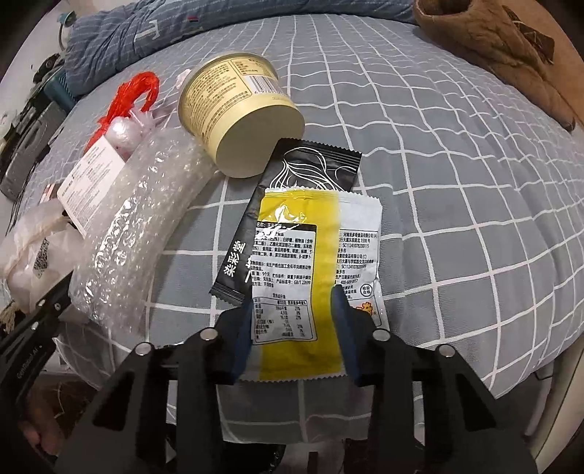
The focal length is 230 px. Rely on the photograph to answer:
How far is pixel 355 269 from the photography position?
0.12 metres

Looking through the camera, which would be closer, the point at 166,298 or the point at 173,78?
the point at 166,298

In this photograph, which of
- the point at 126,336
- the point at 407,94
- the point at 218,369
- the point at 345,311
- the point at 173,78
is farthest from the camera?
the point at 173,78

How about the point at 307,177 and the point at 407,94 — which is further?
the point at 407,94

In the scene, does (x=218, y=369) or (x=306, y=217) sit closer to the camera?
(x=218, y=369)

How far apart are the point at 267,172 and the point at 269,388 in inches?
5.28

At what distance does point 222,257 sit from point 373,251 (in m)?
0.09

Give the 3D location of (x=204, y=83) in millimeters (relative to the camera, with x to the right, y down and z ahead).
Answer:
(-60, -100, 111)

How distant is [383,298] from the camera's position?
11.8 cm

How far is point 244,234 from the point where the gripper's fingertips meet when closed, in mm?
51

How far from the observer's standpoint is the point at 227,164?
5.26 inches

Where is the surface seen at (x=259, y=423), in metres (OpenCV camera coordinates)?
(-0.023, 0.110, 0.099)

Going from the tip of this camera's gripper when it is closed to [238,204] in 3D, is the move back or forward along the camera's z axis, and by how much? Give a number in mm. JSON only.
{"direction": "forward", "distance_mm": 20}

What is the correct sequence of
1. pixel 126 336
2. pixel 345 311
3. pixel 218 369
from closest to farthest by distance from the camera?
pixel 218 369
pixel 345 311
pixel 126 336

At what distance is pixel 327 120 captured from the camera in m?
0.18

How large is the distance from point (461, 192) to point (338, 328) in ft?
0.47

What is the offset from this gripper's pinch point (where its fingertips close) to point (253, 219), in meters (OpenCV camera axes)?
(-0.029, -0.048, 0.008)

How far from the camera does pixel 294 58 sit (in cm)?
25.7

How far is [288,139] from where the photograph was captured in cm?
14.4

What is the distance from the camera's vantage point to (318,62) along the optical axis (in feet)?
0.78

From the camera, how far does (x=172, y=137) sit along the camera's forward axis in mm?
127

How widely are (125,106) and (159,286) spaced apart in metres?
0.22

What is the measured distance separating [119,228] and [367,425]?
19.5 centimetres

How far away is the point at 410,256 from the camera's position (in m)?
0.13

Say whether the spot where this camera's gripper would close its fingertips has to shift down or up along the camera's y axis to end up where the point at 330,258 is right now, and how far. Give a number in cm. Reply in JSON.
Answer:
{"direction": "up", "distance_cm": 2.6}

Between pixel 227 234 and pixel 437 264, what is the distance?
13.7 centimetres

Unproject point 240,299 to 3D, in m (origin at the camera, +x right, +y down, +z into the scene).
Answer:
(-0.031, 0.034, 0.118)
